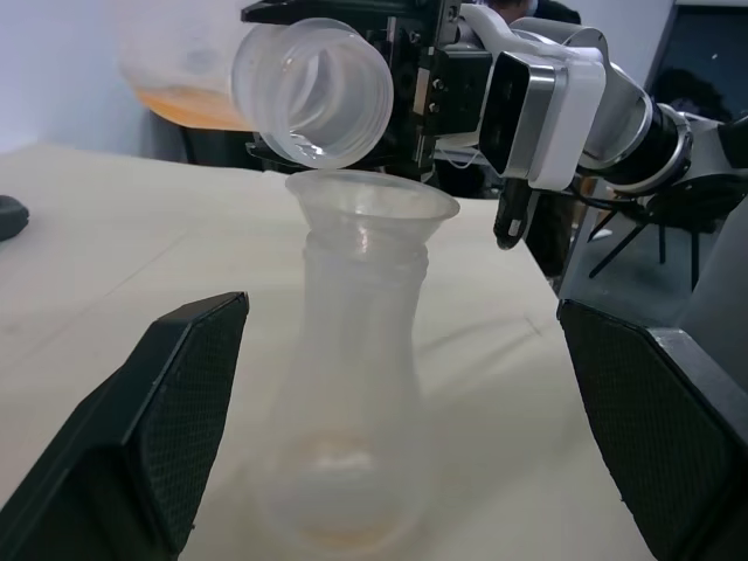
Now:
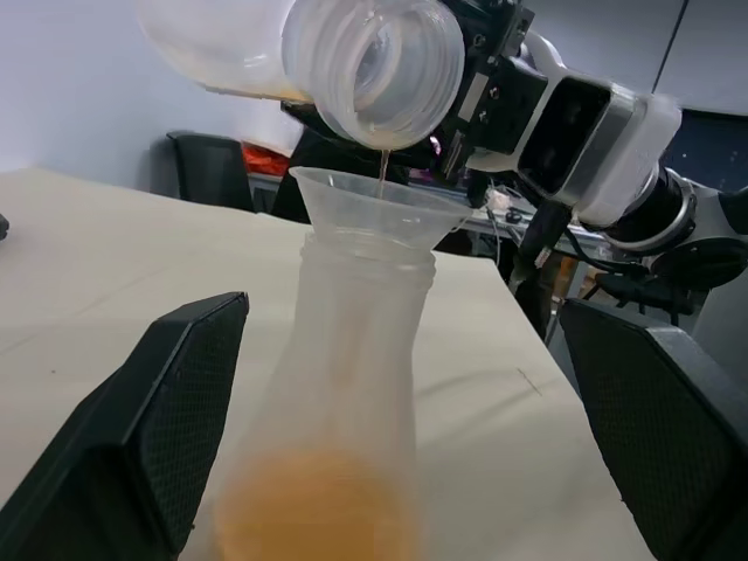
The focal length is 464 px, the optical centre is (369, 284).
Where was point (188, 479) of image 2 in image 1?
on the gripper
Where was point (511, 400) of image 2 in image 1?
[514, 346]
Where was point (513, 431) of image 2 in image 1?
[515, 377]
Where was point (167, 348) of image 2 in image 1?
on the gripper
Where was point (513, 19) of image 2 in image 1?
moved
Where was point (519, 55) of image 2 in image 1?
moved
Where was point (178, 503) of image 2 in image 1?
on the gripper
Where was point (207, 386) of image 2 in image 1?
on the gripper
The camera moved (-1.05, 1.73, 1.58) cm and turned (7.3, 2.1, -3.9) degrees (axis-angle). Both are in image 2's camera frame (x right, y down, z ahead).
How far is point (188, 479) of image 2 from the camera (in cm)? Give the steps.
Match in image 1: it moves with the camera, so can't triangulate
Estimated depth: about 6.9 cm
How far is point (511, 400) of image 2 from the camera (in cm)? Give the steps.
Match in image 1: (514, 346)
Lens distortion: small
Corrected for the turn = (514, 346) rotated by (-7.3, -2.1, 3.9) degrees = (493, 416)
Shift in x = 493 - 511 = -18 px
Pixels from centre = 493 - 369 = 124 px
Depth = (focal length * move right - pixels from centre * move ahead) / shift = (464 * (-1.05) - 124 * 1.58) / (-18) = (-487.2 - 195.92) / (-18) = -683.12 / (-18) = 38.0 cm
